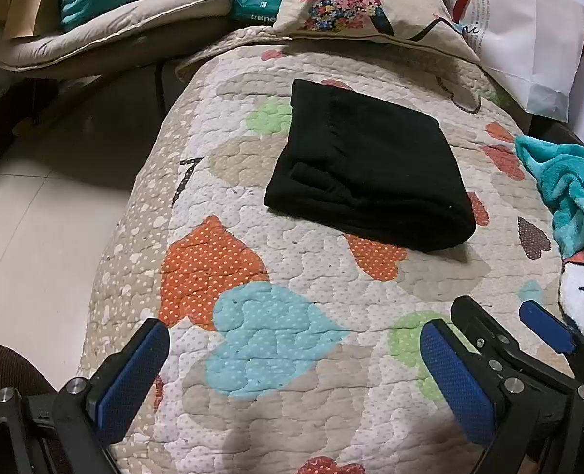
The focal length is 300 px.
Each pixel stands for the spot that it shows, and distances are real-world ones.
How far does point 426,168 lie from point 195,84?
0.362 metres

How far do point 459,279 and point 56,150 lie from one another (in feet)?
3.593

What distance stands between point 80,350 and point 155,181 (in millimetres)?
426

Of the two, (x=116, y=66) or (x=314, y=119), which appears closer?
(x=314, y=119)

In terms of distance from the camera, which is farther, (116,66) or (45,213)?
(45,213)

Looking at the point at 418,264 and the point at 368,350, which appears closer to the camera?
the point at 368,350

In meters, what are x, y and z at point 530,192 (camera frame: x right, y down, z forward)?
(0.403, -0.075, 0.382)

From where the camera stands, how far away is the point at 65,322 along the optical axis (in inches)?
18.62

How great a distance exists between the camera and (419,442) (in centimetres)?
16.4

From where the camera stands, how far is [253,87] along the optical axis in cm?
38.7

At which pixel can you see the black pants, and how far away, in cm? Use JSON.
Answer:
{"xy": [369, 168], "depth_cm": 24.4}

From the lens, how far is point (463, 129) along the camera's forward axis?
43.1 centimetres

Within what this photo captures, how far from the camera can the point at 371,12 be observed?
38.9 centimetres

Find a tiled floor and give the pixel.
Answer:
(7, 246)

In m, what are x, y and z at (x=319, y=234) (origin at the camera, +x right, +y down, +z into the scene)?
(0.024, -0.003, 0.260)

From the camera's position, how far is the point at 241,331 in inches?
7.88

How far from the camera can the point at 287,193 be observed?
9.78 inches

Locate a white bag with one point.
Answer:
(533, 37)

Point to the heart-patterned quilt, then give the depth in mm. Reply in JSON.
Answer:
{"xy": [296, 391], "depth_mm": 181}

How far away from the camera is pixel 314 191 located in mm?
252
